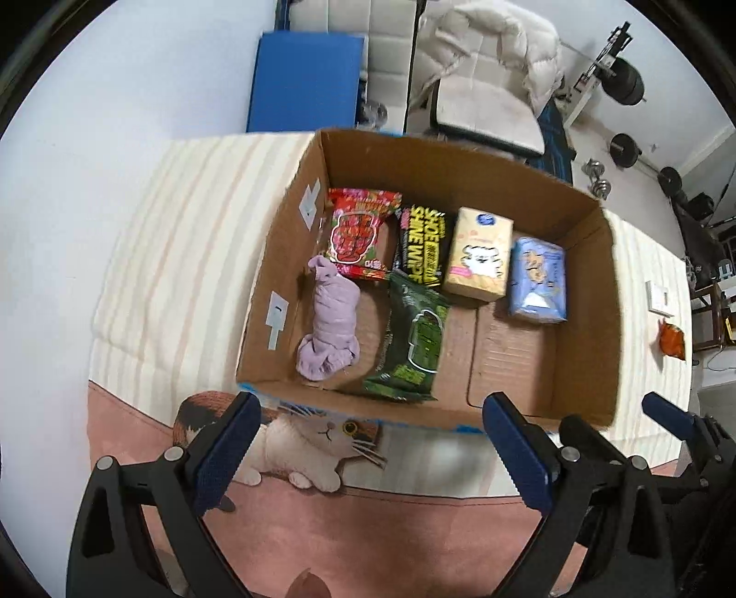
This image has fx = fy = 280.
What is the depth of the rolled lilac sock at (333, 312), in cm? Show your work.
Actual span ≈ 10.4 cm
Endpoints: (325, 379), (338, 272)
Span in pixels = √((338 − 325)² + (379 − 272)²) = 108 px
Distance = focal length × actual span / span in pixels = 280 × 10.4 / 108 = 27.0 cm
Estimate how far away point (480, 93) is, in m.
0.797
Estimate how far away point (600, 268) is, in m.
0.237
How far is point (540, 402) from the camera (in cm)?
28.5
